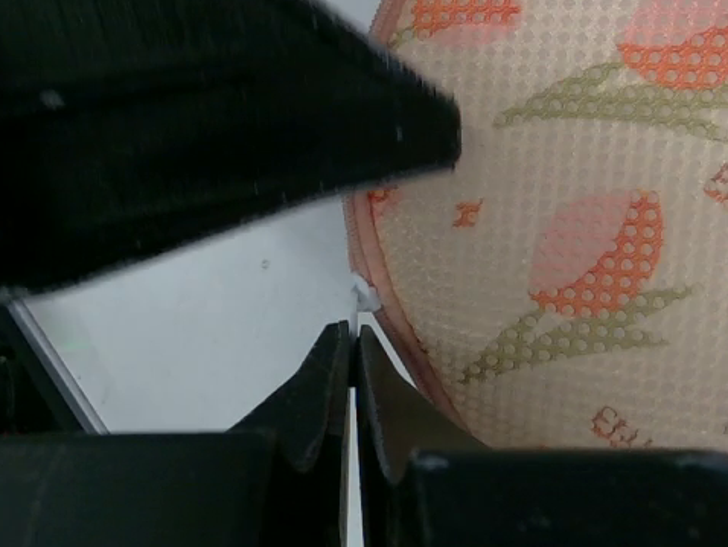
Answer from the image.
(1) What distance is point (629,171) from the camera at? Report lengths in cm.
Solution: Roughly 11.3 centimetres.
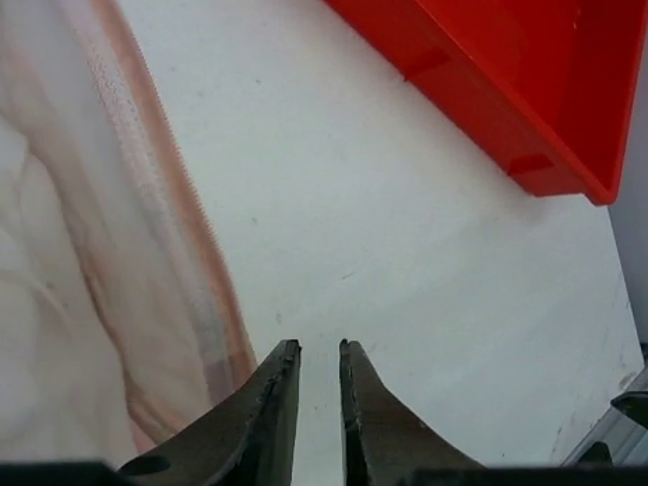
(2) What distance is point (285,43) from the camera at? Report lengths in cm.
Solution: Roughly 38.1 centimetres.
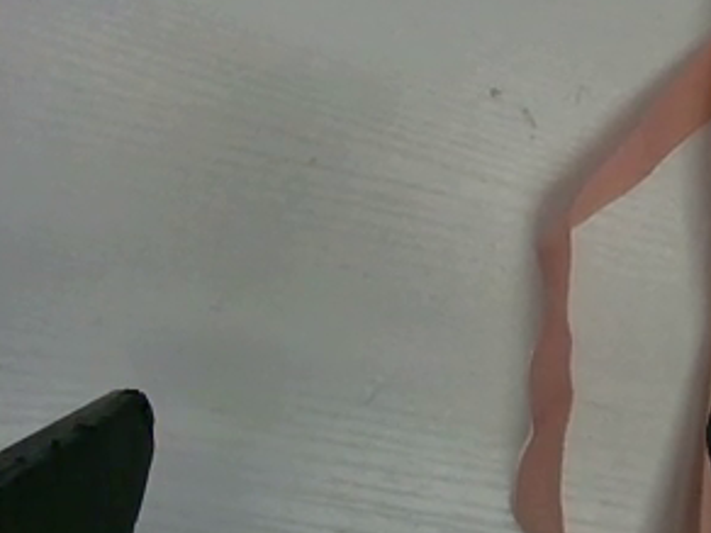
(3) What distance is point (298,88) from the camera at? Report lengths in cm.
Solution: Roughly 26.4 centimetres.
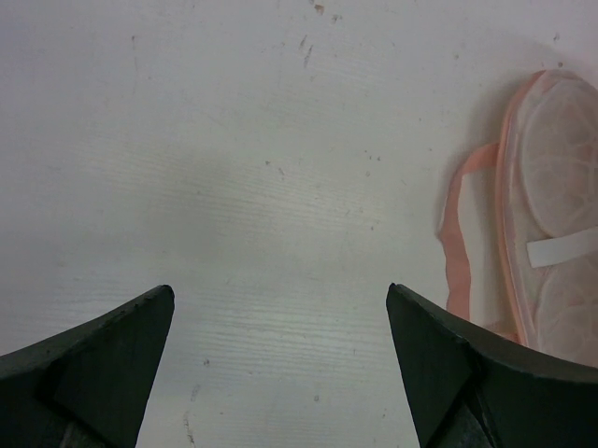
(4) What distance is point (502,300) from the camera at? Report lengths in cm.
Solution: Roughly 33.9 centimetres.
